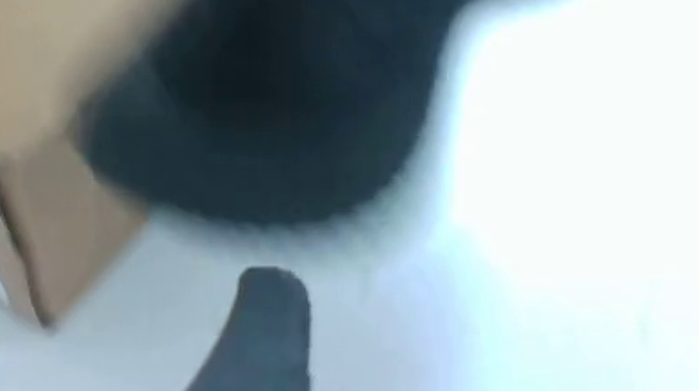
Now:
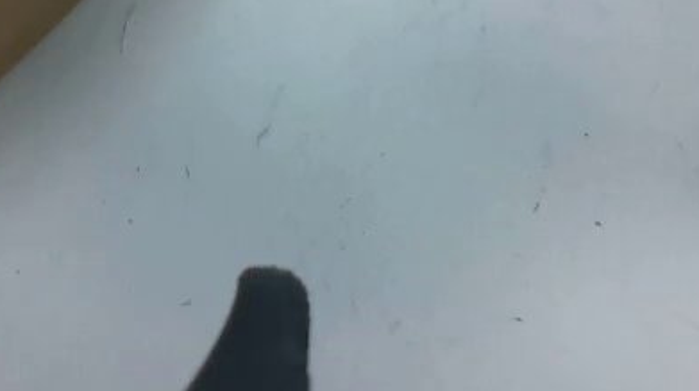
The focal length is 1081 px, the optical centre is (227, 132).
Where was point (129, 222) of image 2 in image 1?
hidden
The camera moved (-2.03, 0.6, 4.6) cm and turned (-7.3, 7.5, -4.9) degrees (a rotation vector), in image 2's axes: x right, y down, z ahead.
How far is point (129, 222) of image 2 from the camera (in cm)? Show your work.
Match in image 1: hidden, so can't triangulate
Depth by eye ≈ 39.1 cm
